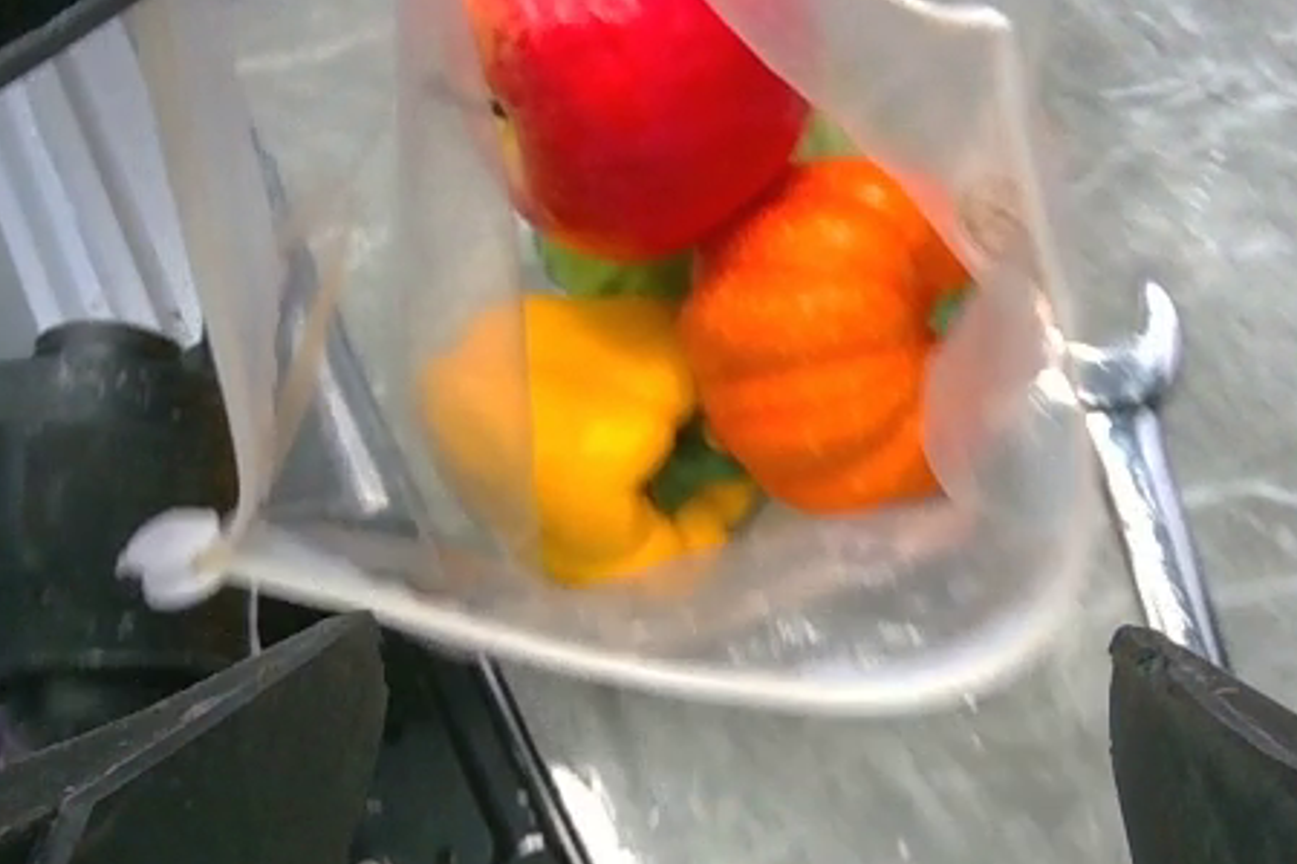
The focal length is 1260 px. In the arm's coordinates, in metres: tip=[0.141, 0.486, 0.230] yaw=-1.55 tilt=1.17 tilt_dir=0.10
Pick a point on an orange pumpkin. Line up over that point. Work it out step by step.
Orange pumpkin: pixel (827, 273)
Spot straight below the gripper: (912, 773)
Offset right in the picture ≈ -0.003 m
Offset up in the picture ≈ 0.095 m
Picture right, in the arm's axes = (cos(yaw), sin(yaw)) = (cos(-1.55), sin(-1.55)) = (0.021, -1.000)
Picture up, in the arm's axes = (-sin(yaw), cos(yaw)) = (1.000, 0.021)
Move = offset right × picture right + offset up × picture up = -0.003 × (0.021, -1.000) + 0.095 × (1.000, 0.021) = (0.095, 0.005) m
Goal = tip + move = (0.141, 0.486) + (0.095, 0.005) = (0.236, 0.491) m
Length of the move = √(0.095² + 0.005²) = 0.095 m
Lined up to begin with (within 0.02 m)? 0.095 ≥ 0.02, so no
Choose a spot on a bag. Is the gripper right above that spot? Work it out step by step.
Bag: pixel (521, 547)
Spot straight below the gripper: (912, 773)
Offset right in the picture ≈ -0.080 m
Offset up in the picture ≈ 0.047 m
Picture right, in the arm's axes = (cos(yaw), sin(yaw)) = (cos(-1.55), sin(-1.55)) = (0.021, -1.000)
Picture up, in the arm's axes = (-sin(yaw), cos(yaw)) = (1.000, 0.021)
Move = offset right × picture right + offset up × picture up = -0.080 × (0.021, -1.000) + 0.047 × (1.000, 0.021) = (0.045, 0.081) m
Goal = tip + move = (0.141, 0.486) + (0.045, 0.081) = (0.186, 0.567) m
Length of the move = √(0.045² + 0.081²) = 0.093 m
Lined up (within 0.02 m)? 0.093 ≥ 0.02, so no
